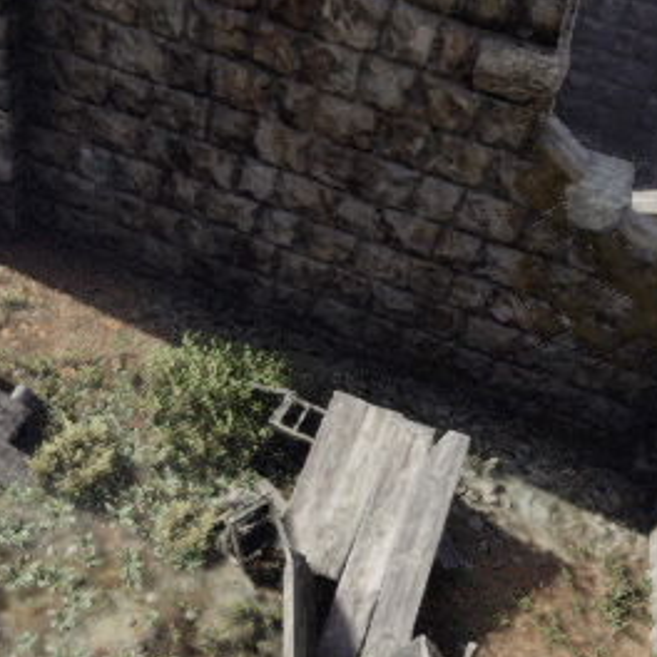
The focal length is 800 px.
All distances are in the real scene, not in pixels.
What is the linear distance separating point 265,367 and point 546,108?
12.4 ft

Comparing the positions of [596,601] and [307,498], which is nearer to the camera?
[307,498]

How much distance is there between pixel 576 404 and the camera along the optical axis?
385 inches

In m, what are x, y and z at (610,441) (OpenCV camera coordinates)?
(3.40, 1.46, 9.98)

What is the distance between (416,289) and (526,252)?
50.0 inches

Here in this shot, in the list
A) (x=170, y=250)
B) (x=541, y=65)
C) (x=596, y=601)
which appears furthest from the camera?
(x=170, y=250)

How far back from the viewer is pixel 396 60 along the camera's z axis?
26.0ft

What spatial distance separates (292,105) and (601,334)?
407cm

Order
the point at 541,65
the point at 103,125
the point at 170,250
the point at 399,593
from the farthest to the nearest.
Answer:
1. the point at 170,250
2. the point at 103,125
3. the point at 541,65
4. the point at 399,593

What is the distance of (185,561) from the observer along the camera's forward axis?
23.5 feet

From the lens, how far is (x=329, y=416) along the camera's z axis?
815 cm

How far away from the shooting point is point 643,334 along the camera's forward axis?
889 cm

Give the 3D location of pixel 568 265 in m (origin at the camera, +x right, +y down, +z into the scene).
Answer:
(2.42, -0.56, 8.71)

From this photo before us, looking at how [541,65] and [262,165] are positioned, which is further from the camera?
[262,165]

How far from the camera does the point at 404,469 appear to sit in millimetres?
7763

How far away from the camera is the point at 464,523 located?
854 centimetres

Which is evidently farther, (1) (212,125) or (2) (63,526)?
(1) (212,125)

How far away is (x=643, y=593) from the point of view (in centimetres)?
847

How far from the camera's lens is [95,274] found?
32.9ft

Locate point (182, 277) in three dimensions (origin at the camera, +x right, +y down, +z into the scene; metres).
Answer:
(-1.87, -0.58, 10.18)

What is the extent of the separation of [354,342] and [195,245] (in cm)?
228

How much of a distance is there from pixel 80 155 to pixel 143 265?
1.50 meters

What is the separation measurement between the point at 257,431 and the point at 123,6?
4.42 meters
